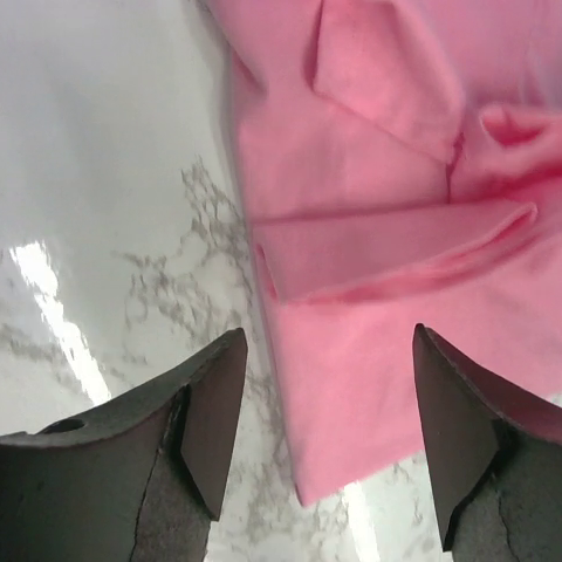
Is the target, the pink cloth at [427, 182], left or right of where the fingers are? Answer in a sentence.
With the gripper as reference, the pink cloth sits to the right.

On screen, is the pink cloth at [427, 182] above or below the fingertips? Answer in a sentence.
In the image, the pink cloth at [427, 182] is above the fingertips.

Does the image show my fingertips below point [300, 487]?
No.

